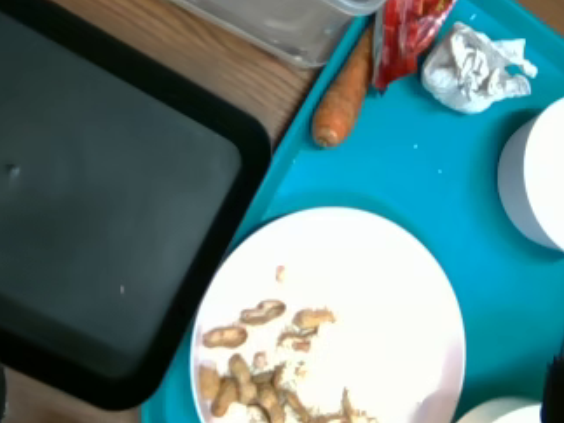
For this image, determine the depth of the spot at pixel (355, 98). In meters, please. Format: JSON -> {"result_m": 0.383}
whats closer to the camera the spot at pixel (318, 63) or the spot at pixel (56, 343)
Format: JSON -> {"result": "spot at pixel (56, 343)"}
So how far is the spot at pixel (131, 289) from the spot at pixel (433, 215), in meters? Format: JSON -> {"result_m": 0.218}
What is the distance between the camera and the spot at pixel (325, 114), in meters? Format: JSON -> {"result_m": 0.375}
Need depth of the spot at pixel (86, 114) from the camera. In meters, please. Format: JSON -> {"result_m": 0.352}
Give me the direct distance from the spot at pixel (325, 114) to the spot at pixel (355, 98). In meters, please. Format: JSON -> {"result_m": 0.026}
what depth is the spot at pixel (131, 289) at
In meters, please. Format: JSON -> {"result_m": 0.353}
